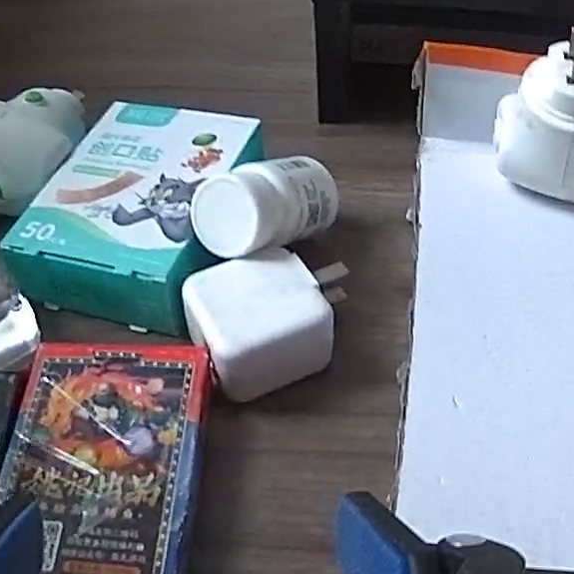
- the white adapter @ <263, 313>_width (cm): 4.4
